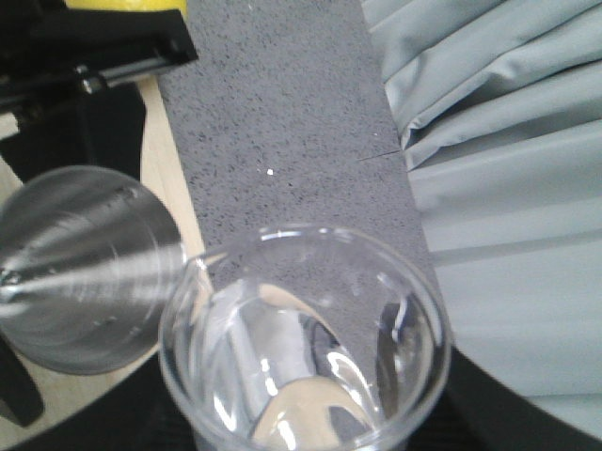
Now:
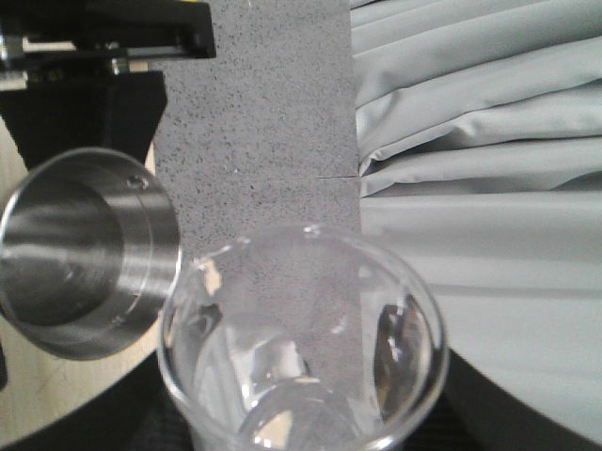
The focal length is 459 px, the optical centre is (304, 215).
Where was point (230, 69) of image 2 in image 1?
[244, 75]
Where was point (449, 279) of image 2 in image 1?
[522, 235]
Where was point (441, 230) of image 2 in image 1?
[501, 185]
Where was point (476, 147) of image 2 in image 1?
[519, 88]
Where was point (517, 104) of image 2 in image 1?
[554, 32]
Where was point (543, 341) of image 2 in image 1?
out of view
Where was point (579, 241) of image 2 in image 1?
out of view
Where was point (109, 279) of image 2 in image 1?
[123, 292]
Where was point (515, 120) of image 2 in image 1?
[555, 49]
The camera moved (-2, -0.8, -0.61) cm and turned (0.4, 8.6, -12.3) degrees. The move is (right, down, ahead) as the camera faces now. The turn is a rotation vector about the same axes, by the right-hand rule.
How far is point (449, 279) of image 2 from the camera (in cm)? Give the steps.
Match in image 1: (522, 235)
Lens distortion: small
Corrected for the turn = (522, 235) rotated by (-0.4, -8.6, 12.3) degrees = (434, 273)
Disparity in x = 434 − 449 = -15 px
Pixels from centre = 434 − 304 = 130 px
Depth = (focal length × move right − pixels from centre × move ahead) / disparity = (459 × (-2) − 130 × (-0.61)) / (-15) = (-918 − (-79.3)) / (-15) = -838.7 / (-15) = 55.9 cm
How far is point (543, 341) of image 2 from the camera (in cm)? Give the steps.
Match in image 1: out of view, so can't triangulate
Estimated depth ≈ 51.1 cm
